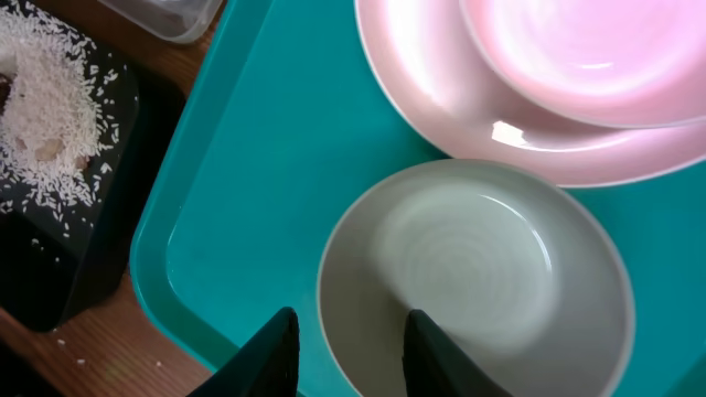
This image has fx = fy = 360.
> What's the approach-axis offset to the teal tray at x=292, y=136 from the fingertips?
5.2in
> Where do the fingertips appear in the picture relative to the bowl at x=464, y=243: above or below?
below
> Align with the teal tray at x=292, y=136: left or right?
left
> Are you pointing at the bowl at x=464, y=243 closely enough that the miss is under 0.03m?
no
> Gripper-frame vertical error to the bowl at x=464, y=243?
down by 1.0in
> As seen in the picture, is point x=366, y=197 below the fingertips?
no
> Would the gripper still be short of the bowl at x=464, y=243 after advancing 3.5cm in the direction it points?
yes
